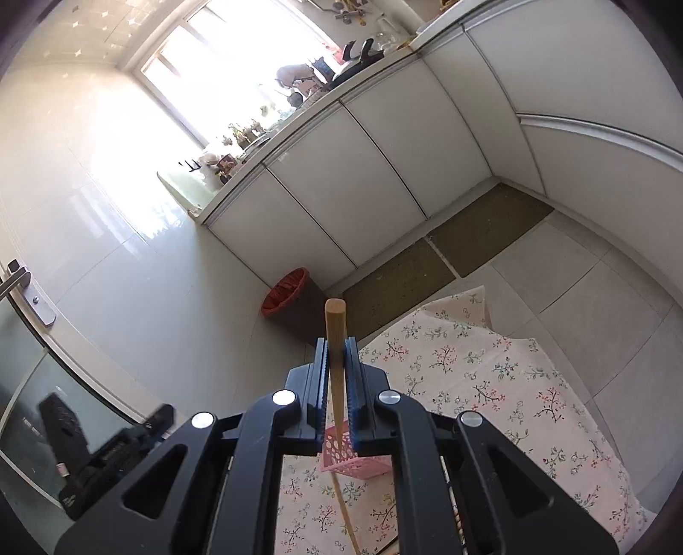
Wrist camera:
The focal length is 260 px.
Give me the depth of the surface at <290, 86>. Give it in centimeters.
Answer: 107.7 centimeters
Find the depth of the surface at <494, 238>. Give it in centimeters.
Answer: 87.9 centimeters
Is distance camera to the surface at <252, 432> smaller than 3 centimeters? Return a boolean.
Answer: False
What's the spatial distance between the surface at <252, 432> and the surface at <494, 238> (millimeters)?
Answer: 1055 millimeters
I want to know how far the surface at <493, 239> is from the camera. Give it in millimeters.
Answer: 882 millimeters
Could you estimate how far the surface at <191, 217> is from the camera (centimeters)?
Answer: 104.4 centimeters
